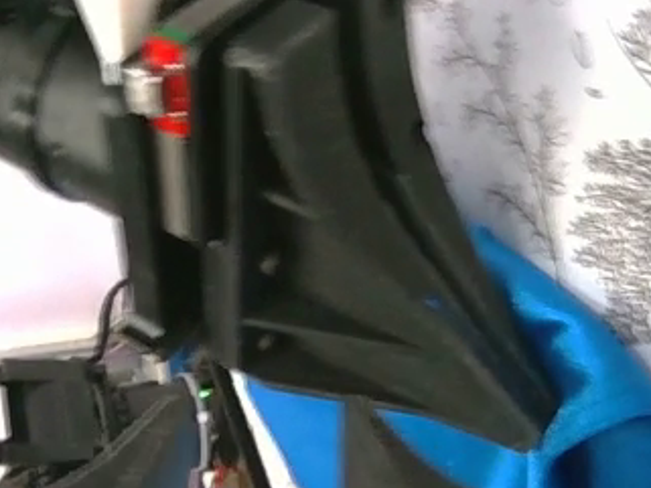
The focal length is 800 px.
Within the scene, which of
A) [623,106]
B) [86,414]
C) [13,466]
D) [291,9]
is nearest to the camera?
[291,9]

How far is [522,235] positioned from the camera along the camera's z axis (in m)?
0.217

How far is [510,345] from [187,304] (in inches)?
3.14

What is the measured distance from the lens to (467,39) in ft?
0.768

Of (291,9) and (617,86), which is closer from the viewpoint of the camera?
(291,9)

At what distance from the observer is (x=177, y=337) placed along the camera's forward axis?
0.199 m

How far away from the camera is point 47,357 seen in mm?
463

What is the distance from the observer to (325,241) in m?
0.184

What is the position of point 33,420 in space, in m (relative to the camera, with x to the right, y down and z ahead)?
(-0.166, 0.100, 0.435)

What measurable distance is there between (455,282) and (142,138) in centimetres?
7.9

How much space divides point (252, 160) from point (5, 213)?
0.628m

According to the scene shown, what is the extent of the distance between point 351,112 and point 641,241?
0.227ft

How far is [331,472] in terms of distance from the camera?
1.013 feet

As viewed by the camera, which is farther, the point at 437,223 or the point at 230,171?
the point at 437,223

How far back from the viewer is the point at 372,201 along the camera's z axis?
0.568 ft

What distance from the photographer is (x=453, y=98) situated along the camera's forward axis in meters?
0.242

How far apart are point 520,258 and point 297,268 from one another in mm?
60

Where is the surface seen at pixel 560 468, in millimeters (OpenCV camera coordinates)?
(54, 52, 182)

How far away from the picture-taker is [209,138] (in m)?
0.156

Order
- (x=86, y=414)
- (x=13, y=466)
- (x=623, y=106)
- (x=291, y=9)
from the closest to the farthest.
(x=291, y=9)
(x=623, y=106)
(x=13, y=466)
(x=86, y=414)

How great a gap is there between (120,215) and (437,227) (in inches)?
2.82

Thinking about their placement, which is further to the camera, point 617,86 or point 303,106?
point 617,86

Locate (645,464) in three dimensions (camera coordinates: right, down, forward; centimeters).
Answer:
(6.5, 4.5, 16.2)
